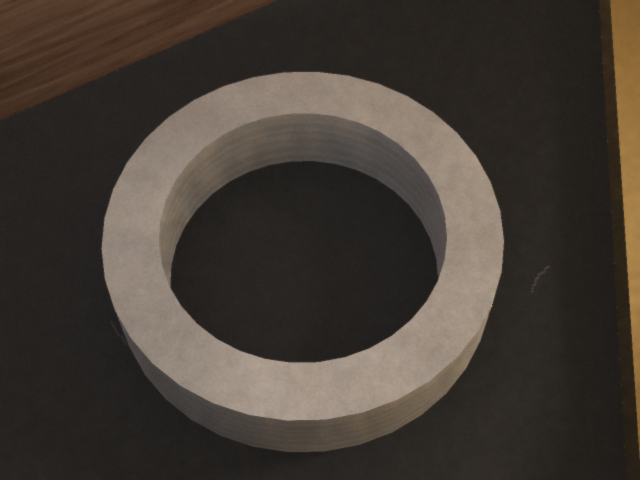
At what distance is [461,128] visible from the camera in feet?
1.05

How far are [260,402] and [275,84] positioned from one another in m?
0.10

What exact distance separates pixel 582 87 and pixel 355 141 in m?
0.08

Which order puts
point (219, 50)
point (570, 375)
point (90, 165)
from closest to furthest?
point (570, 375)
point (90, 165)
point (219, 50)

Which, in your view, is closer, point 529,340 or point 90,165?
point 529,340

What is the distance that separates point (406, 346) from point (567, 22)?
14.2cm

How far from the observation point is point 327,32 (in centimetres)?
33.8

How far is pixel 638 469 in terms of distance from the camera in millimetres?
255

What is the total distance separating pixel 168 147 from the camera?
0.29 metres

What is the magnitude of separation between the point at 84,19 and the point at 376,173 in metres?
0.45

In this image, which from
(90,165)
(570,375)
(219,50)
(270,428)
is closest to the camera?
(270,428)

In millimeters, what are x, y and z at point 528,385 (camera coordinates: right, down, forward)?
(56, 39, 277)

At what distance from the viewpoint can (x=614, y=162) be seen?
30.5 centimetres

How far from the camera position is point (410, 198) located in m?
0.30

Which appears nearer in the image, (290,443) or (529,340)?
(290,443)

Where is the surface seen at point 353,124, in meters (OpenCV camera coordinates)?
(0.009, -0.033, 0.292)

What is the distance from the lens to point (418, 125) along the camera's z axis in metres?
0.29

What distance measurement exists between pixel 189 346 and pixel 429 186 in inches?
3.13

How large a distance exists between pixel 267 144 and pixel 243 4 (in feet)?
1.63

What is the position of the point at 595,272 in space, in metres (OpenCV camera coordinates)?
(0.078, 0.009, 0.294)

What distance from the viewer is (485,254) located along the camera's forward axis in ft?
0.89

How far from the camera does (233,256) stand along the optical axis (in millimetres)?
297
